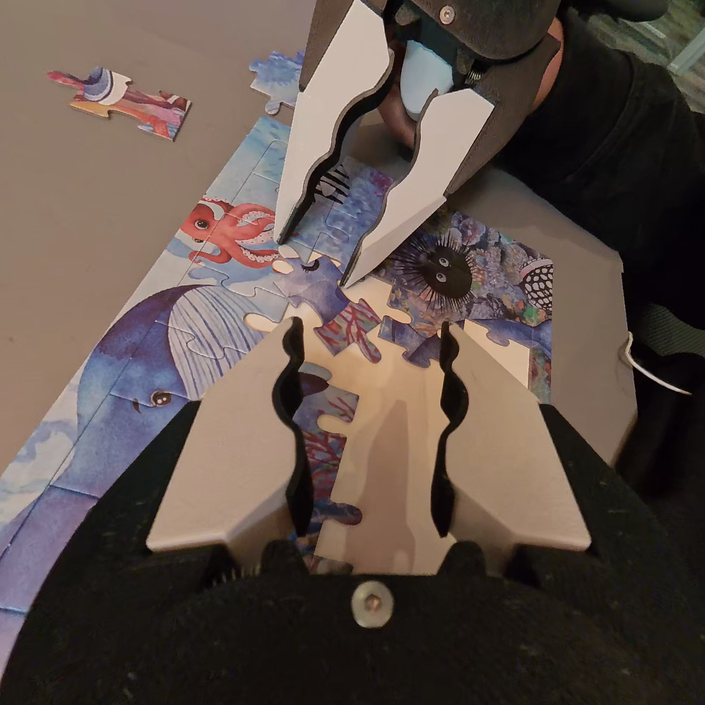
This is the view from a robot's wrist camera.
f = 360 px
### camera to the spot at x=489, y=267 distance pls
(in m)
0.229 m.

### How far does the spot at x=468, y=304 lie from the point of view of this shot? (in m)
0.210 m.

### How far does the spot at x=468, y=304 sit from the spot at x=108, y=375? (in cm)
18.0 cm.

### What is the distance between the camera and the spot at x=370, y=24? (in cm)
14.9 cm.

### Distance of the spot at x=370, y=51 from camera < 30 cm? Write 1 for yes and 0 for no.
1

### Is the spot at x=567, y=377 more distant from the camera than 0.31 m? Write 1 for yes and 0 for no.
0

